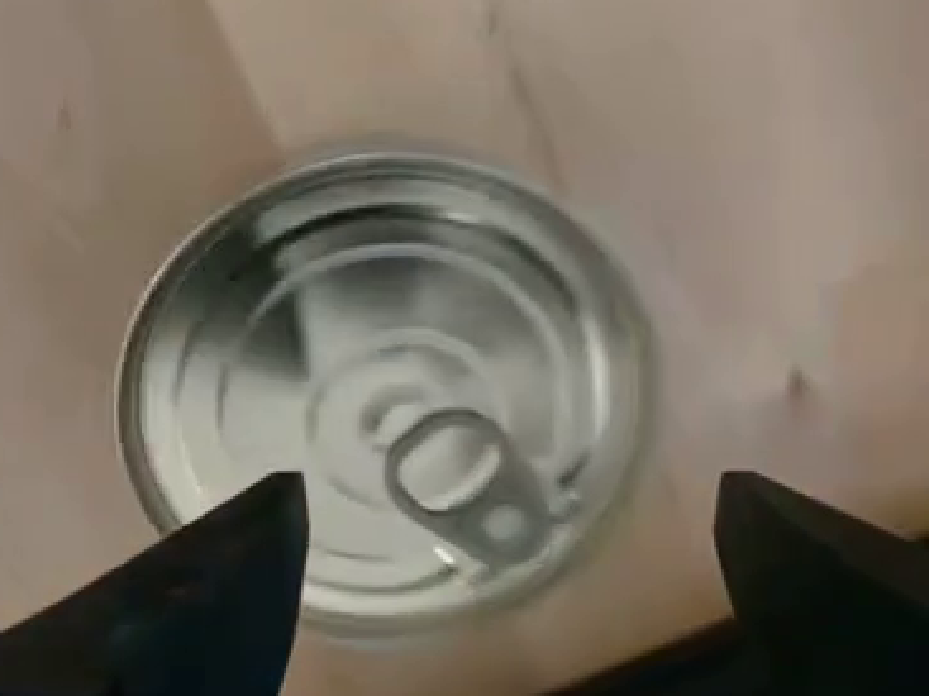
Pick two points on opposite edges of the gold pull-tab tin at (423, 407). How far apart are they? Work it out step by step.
Actual size ≈ 11.4 cm
Edges: (177, 249), (603, 523)
Apparent size = √((603 − 177)² + (523 − 249)²) = 507 px
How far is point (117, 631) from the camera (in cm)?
6.5
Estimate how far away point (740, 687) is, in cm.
20.0
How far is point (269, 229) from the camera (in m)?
0.16
